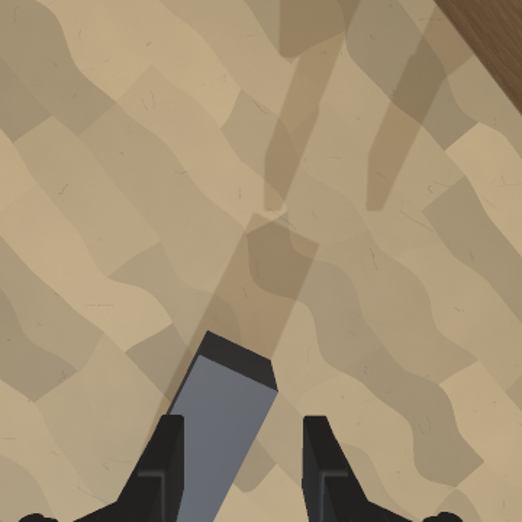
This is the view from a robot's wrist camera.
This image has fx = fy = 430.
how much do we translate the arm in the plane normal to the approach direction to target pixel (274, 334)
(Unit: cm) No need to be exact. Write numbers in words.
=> One centimetre right, then two centimetres up.
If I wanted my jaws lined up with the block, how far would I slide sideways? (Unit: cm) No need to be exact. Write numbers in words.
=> One centimetre left.
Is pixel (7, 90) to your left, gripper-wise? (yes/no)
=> Yes.
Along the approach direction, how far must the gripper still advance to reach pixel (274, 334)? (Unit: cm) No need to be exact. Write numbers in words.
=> Six centimetres.
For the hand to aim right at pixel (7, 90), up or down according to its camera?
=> Up.
